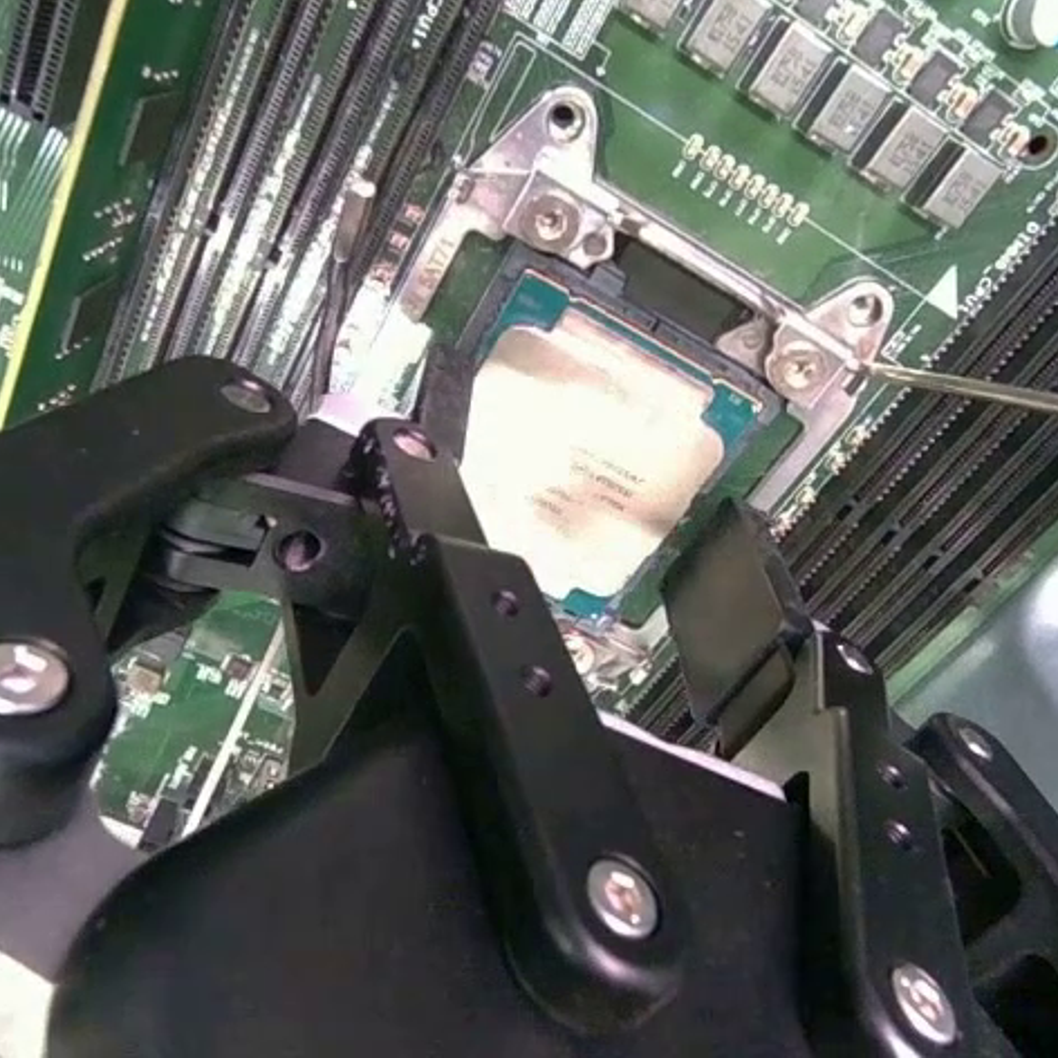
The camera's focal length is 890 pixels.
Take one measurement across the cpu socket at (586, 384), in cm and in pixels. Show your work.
Physical size ≈ 8.3 cm
Edge pixels: (403, 265), (791, 518)
Size in the image = √((791 − 403)² + (518 − 265)²) = 463 px
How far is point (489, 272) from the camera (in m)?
0.142
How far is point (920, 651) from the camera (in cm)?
17.7
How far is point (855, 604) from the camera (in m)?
0.172
